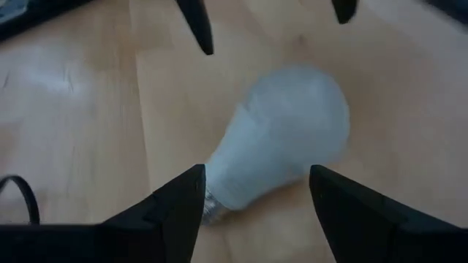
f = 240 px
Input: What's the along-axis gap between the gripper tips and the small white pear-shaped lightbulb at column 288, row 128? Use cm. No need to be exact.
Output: Roughly 1 cm.
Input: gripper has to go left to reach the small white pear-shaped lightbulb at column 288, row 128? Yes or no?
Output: no
